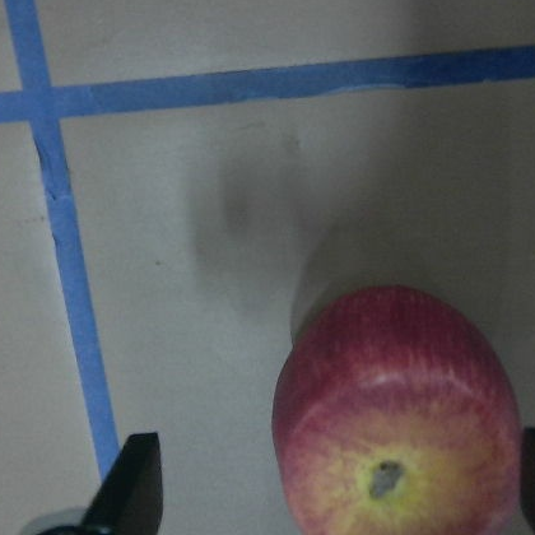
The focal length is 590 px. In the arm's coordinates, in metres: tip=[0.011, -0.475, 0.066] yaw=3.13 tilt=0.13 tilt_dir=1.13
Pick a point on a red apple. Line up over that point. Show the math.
Red apple: at (396, 420)
Spot straight below the gripper: (337, 443)
Gap right in the picture ≈ 0.016 m
Gap up in the picture ≈ 0.007 m
Picture right, in the arm's axes = (cos(yaw), sin(yaw)) = (cos(3.13), sin(3.13)) = (-1.000, 0.012)
Picture up, in the arm's axes = (-sin(yaw), cos(yaw)) = (-0.012, -1.000)
Move = gap right · picture right + gap up · picture up = 0.016 · (-1.000, 0.012) + 0.007 · (-0.012, -1.000) = (-0.016, -0.007) m
New position = tip + move = (0.011, -0.475) + (-0.016, -0.007) = (-0.005, -0.482) m
Length of the move = √((-0.016)² + (-0.007)²) = 0.017 m
Already lined up (within 0.02 m)? 0.017 < 0.02, so yes
